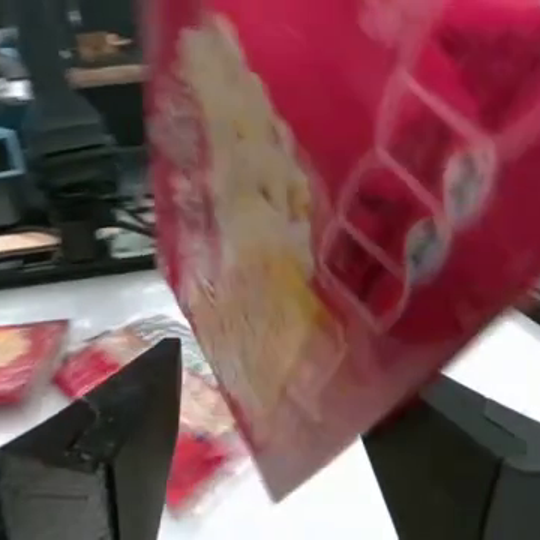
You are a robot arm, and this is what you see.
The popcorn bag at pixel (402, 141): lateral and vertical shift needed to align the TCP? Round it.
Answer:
Right by 1cm, up by 5cm
